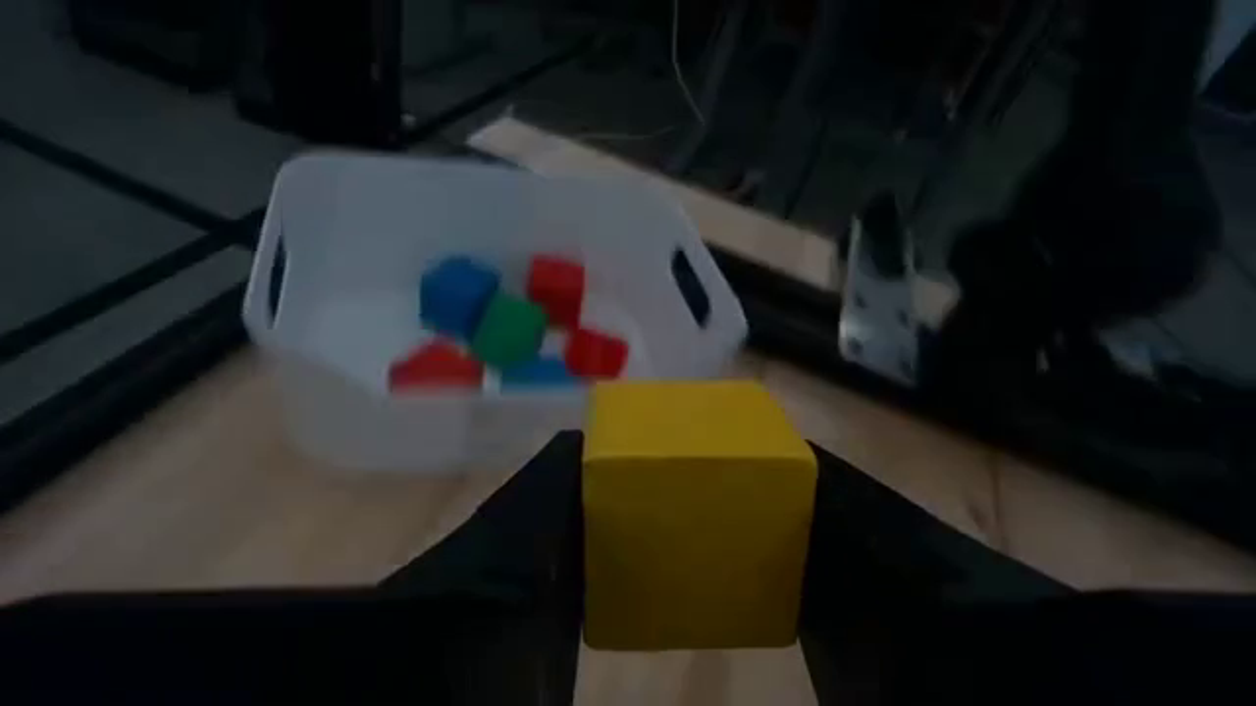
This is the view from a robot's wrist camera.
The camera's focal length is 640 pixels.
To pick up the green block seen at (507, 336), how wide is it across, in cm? 3.2 cm
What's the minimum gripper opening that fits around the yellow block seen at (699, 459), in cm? 2.9 cm
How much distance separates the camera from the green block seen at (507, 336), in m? 0.316 m
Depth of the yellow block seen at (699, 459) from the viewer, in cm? 7.7 cm
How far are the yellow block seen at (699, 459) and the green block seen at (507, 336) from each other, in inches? 9.8 in
